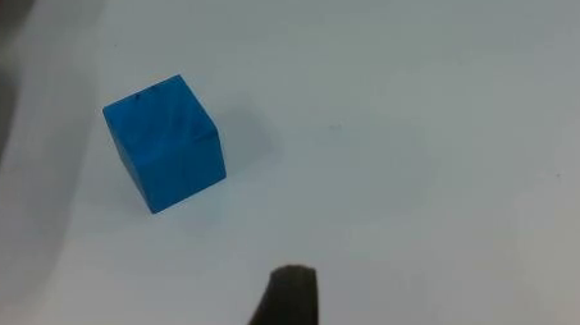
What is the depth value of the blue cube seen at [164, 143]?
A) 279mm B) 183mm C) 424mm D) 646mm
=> C
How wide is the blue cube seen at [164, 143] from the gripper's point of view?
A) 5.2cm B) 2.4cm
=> A
